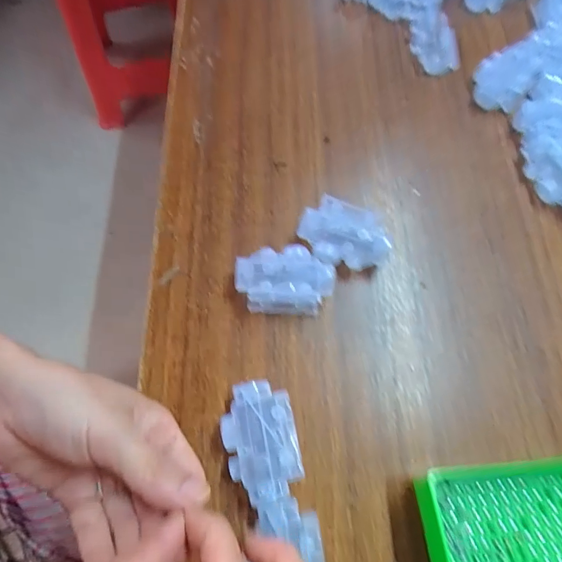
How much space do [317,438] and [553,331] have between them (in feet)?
0.640

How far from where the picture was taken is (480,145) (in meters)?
0.361

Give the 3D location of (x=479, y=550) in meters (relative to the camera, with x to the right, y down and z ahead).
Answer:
(0.117, 0.159, 0.237)

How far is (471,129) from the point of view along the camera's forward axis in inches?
14.46

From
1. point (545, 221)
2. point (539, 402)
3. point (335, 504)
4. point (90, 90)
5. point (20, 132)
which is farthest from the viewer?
point (20, 132)

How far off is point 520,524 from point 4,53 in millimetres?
1351

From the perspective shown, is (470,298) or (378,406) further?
(470,298)

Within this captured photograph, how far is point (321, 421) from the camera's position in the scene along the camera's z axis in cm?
27.4

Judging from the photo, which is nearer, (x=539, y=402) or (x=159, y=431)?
(x=159, y=431)

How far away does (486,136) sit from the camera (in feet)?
1.196

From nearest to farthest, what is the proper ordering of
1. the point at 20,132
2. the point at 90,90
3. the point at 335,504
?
the point at 335,504 < the point at 90,90 < the point at 20,132

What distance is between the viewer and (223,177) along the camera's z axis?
0.334 meters

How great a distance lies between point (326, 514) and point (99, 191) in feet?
4.017

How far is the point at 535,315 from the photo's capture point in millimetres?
305

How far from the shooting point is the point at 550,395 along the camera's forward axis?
0.287m

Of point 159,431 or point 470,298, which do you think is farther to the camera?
point 470,298

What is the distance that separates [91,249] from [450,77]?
122.7 cm

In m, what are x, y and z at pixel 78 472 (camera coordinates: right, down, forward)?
(-0.110, 0.104, 0.218)

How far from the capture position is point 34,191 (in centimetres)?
122.6

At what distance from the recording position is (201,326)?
0.293 meters

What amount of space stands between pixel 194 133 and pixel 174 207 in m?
0.076

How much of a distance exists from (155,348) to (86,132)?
1.066 metres

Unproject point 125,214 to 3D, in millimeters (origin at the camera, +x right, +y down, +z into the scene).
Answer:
(-519, -223, 1347)
